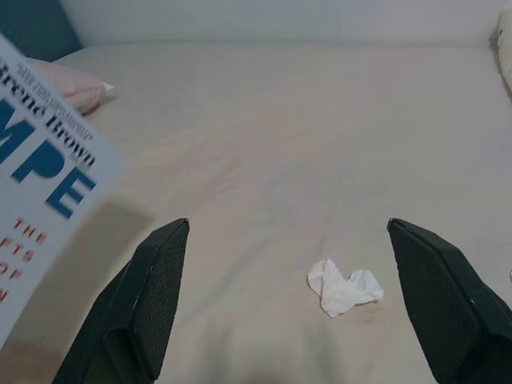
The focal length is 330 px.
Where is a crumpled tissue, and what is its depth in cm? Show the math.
Pixel: (345, 290)
Endpoints: (315, 293), (372, 272)
Span in the image = √((372 - 315)² + (293 - 272)²) = 61 px
Real span ≈ 5.8 cm
Depth = focal length · real span / span in the image = 330 · 5.8 / 61 = 31.4 cm
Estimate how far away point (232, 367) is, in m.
0.28
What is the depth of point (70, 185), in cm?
25.4
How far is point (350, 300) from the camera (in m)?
0.30
